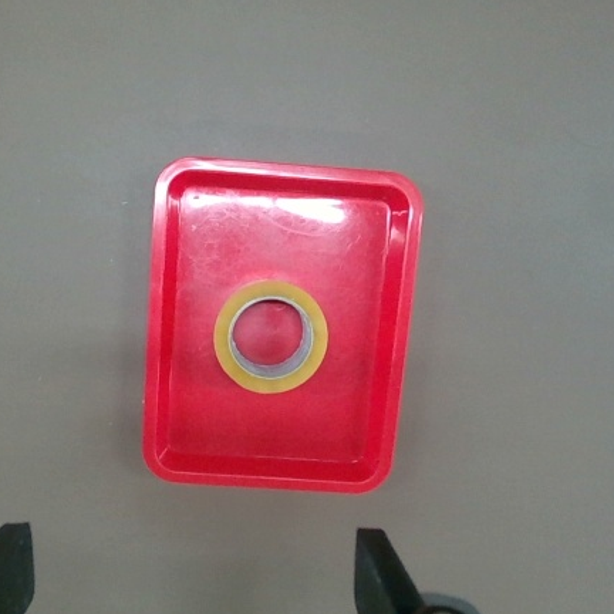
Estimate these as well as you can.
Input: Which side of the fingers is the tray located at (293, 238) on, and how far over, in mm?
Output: 75 mm to the right.
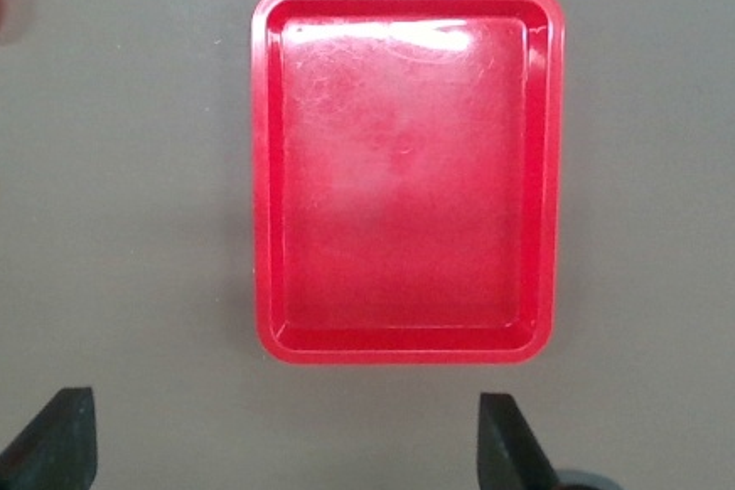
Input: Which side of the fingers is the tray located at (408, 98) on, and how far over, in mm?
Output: 79 mm to the right.
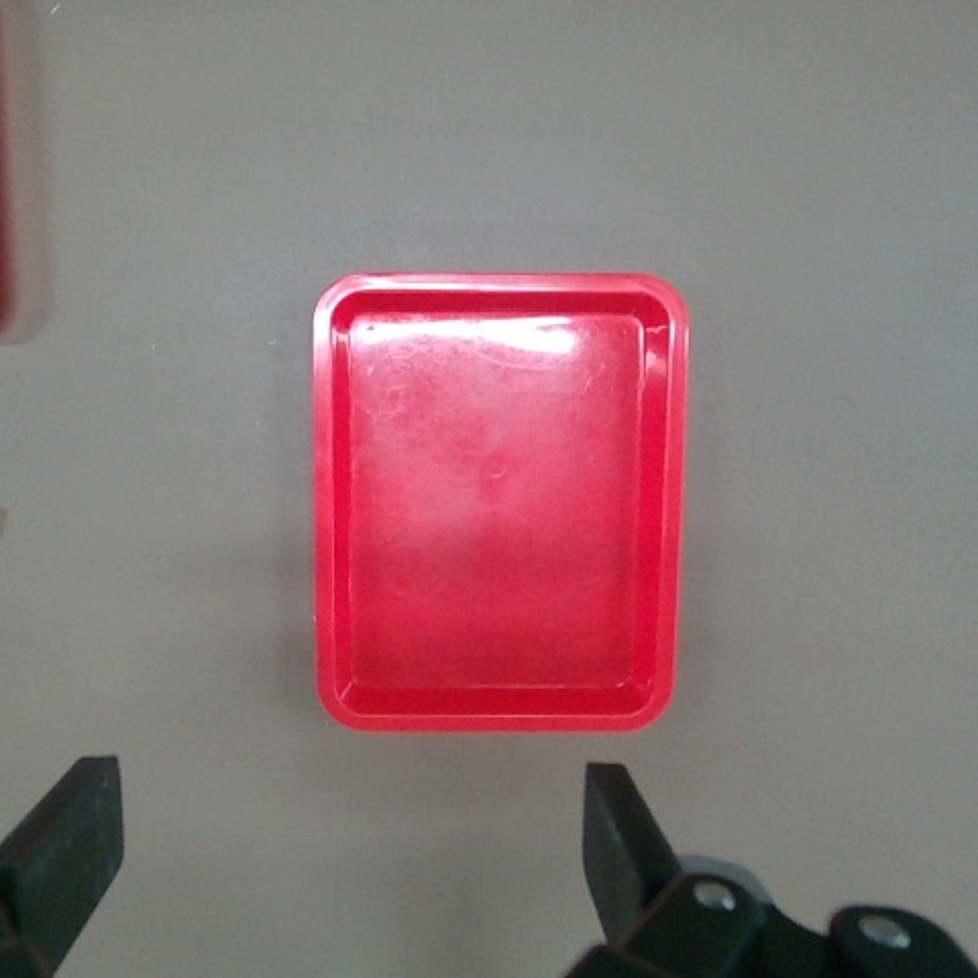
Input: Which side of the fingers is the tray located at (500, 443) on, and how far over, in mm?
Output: 80 mm to the right.
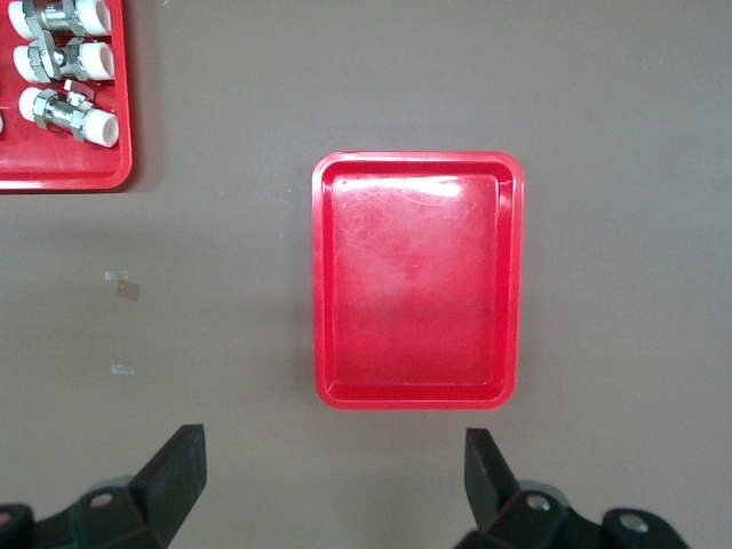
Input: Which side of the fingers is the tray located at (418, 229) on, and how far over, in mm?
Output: 79 mm to the right.
